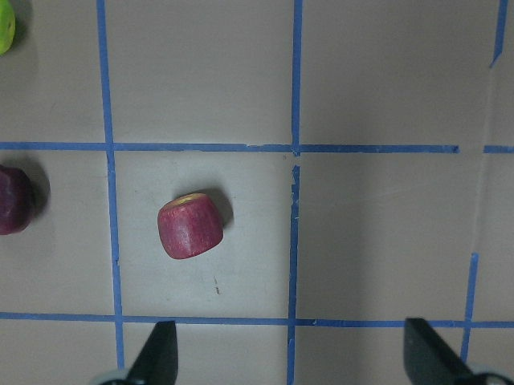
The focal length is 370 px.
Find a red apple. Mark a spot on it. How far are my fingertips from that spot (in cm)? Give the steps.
Where the fingertips would meet: pixel (288, 327), depth ≈ 16.0 cm
Red apple: pixel (189, 228), depth ≈ 44.1 cm
Forward = object depth − fingertip depth = 44.1 − 16.0 = 28.1 cm
Right of the fingertips ≈ -9.4 cm
Down from the fingertips ≈ -1.7 cm
Distance = √(forward² + right² + down²) = √(28.1² + (-9.4)² + (-1.7)²) = 29.7 cm
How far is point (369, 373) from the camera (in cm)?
52.6
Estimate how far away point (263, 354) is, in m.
0.524
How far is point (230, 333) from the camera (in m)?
0.520
